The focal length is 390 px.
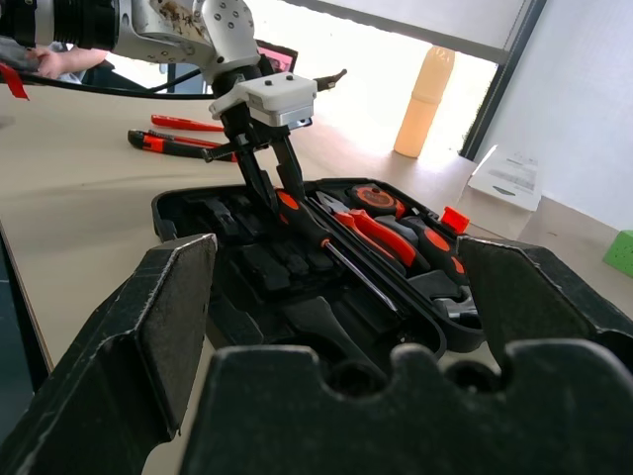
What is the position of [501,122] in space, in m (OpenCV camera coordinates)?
(0.379, -0.221, 0.765)

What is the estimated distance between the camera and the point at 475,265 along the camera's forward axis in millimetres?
93

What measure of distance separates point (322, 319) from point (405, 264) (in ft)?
0.366

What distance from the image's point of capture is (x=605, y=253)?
1.470 ft

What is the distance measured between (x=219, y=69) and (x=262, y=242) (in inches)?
5.66

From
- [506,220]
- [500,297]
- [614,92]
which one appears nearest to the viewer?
[500,297]

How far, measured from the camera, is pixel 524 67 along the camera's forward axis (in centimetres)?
74.0

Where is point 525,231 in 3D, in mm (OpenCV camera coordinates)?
(267, -3, 479)

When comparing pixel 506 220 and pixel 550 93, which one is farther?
pixel 550 93

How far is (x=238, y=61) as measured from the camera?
312mm

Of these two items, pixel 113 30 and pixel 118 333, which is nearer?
pixel 118 333

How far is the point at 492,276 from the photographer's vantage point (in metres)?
0.085

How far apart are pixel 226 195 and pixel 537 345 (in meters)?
0.329

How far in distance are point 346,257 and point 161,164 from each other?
0.263 m

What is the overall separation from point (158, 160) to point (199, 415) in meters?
0.456

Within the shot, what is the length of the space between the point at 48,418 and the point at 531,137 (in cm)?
85.2

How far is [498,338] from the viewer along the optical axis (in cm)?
7.9

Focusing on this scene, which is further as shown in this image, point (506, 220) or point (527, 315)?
point (506, 220)

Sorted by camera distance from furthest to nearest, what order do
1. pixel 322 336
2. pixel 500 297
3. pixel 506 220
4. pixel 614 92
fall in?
1. pixel 614 92
2. pixel 506 220
3. pixel 322 336
4. pixel 500 297

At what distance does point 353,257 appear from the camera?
0.995ft

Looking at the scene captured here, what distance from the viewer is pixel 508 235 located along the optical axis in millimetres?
460

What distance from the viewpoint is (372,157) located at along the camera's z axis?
65.4cm

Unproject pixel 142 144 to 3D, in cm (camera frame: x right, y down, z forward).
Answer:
(-19.8, -10.5, 45.8)
